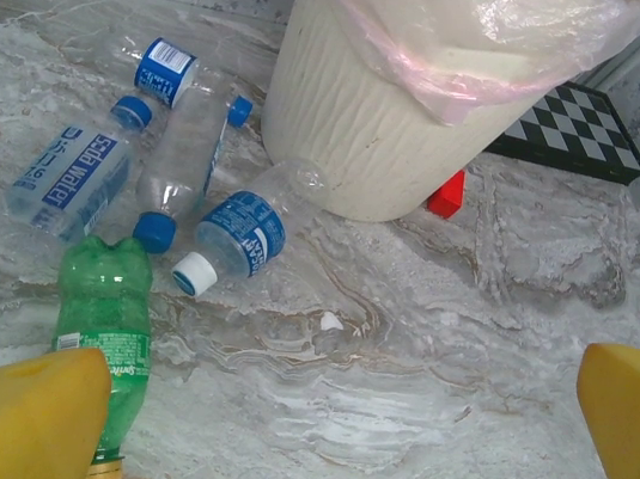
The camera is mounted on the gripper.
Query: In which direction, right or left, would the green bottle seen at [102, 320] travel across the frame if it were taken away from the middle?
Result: Left.
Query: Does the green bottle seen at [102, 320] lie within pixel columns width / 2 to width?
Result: No.
